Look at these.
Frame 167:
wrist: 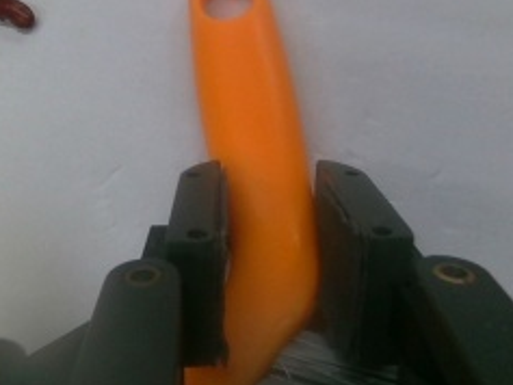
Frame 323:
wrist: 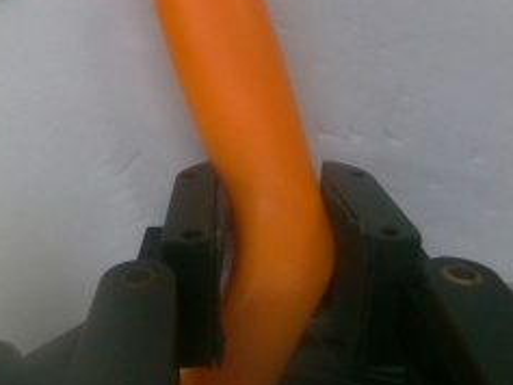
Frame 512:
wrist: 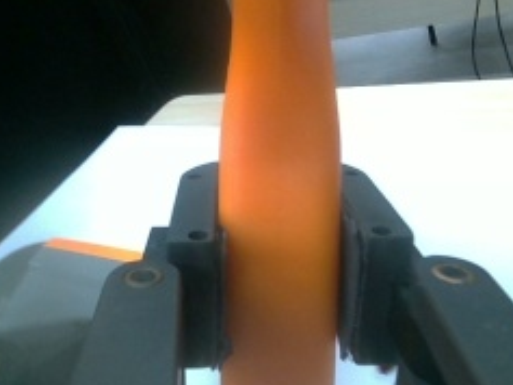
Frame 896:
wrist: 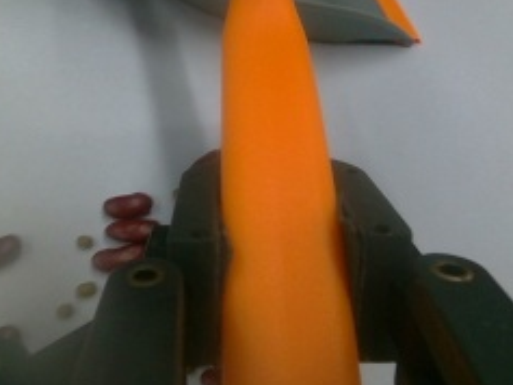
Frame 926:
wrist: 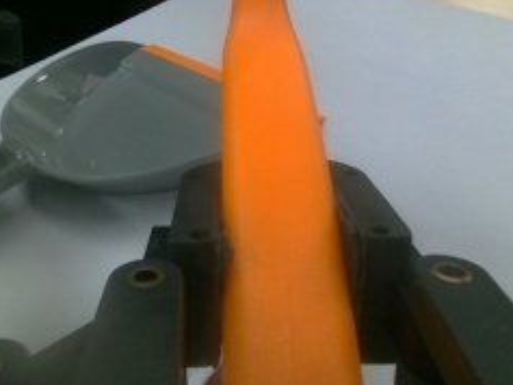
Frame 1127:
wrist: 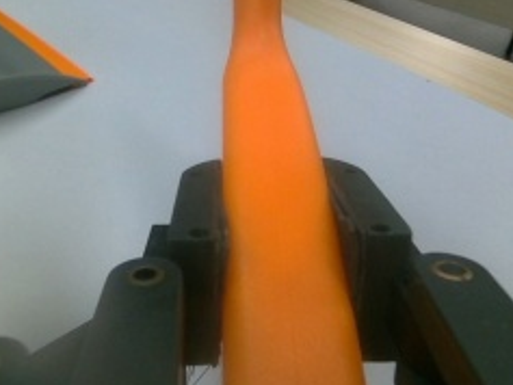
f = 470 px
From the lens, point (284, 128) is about 9.5 cm away.
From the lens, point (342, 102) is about 28.5 cm away.
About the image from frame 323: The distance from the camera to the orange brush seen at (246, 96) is 8.4 cm.
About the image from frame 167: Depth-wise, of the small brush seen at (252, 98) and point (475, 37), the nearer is the small brush seen at (252, 98).
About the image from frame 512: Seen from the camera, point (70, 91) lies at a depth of 142.6 cm.
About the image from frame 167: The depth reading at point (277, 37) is 12.6 cm.
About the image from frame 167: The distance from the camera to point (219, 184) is 8.9 cm.
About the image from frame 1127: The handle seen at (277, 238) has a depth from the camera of 8.2 cm.
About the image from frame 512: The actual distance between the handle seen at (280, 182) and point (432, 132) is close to 31.6 cm.
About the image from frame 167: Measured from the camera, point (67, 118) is 13.3 cm away.
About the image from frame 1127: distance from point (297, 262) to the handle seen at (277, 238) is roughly 0.5 cm
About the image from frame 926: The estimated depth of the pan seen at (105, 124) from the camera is 30.4 cm.
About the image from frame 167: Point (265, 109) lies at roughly 10.1 cm from the camera.
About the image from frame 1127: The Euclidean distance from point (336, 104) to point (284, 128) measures 19.7 cm.
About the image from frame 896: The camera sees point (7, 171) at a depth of 15.9 cm.
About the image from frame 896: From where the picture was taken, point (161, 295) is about 6.5 cm away.
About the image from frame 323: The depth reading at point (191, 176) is 8.9 cm.
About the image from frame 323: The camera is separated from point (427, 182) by 11.5 cm.
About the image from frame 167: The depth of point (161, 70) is 13.6 cm.
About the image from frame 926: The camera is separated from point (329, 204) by 8.7 cm.
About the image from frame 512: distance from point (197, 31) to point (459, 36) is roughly 102.1 cm
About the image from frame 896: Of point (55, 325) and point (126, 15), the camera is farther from point (126, 15).
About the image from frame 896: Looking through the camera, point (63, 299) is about 14.0 cm away.
